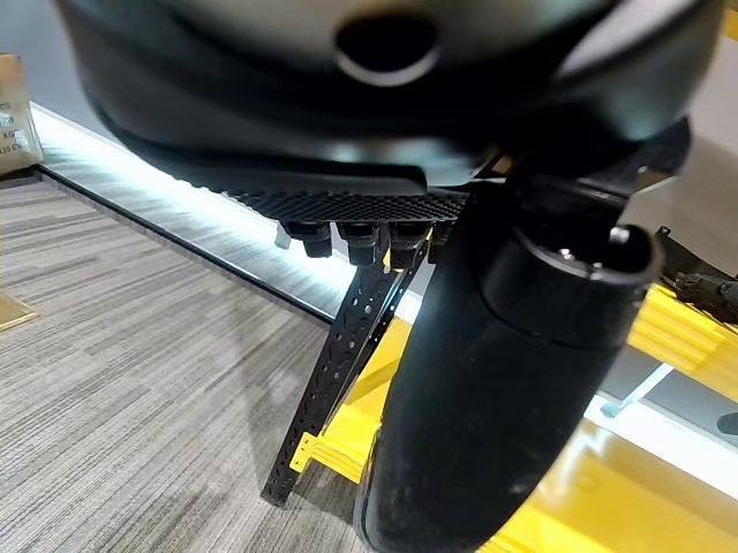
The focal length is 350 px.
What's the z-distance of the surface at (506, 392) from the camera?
6.5 centimetres.
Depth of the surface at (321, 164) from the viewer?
6.0 centimetres.
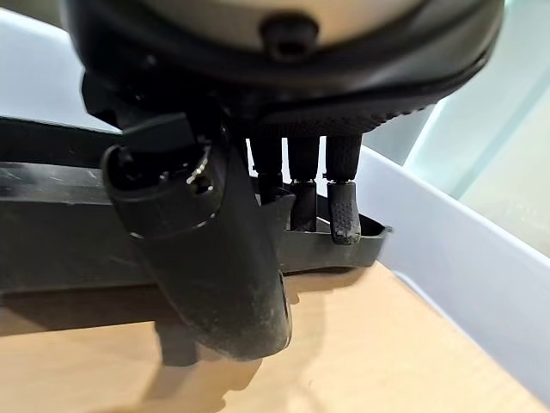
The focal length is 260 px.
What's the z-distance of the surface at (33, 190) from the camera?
15.6 centimetres.
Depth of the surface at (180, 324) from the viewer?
12.3 centimetres.
